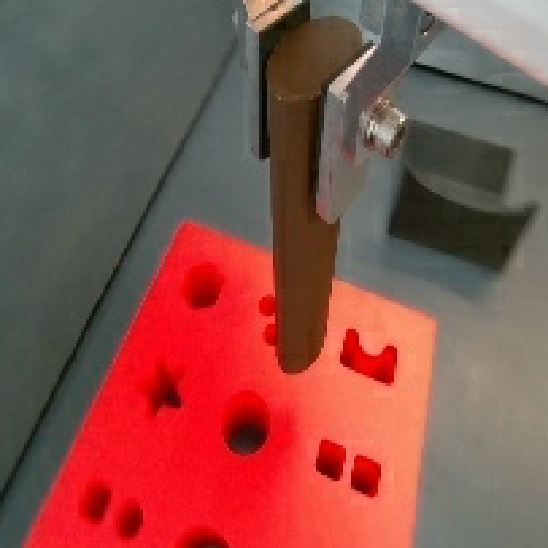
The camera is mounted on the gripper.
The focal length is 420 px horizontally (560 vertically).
Comparing the spot at [52, 155] and the spot at [241, 103], the smaller distance from the camera belongs to the spot at [52, 155].
Comparing the spot at [476, 144] and the spot at [203, 384], the smaller distance from the camera belongs to the spot at [203, 384].
Comparing the spot at [76, 498] and the spot at [68, 257], the smaller distance from the camera belongs to the spot at [76, 498].
Measured from the camera, the spot at [22, 533] is 320 mm away.
